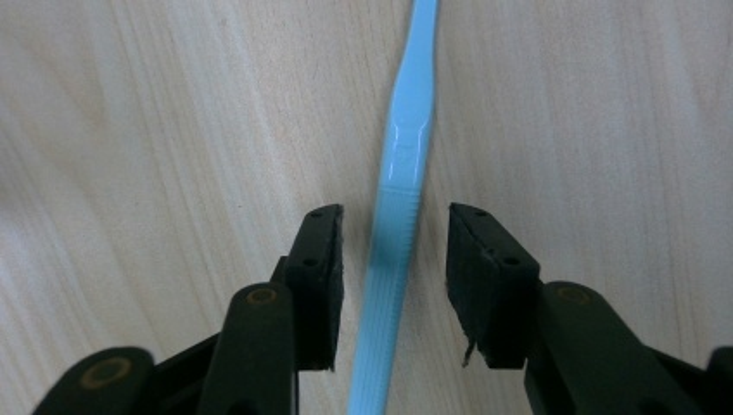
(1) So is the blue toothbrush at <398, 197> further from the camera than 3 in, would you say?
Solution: Yes
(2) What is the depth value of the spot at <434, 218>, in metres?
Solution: 0.117 m
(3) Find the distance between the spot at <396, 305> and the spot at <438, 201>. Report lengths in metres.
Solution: 0.035 m
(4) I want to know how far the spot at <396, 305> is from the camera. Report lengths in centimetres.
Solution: 11.7 cm
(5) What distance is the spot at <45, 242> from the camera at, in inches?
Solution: 5.0 in
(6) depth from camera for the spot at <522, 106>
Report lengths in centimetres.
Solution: 11.0 cm
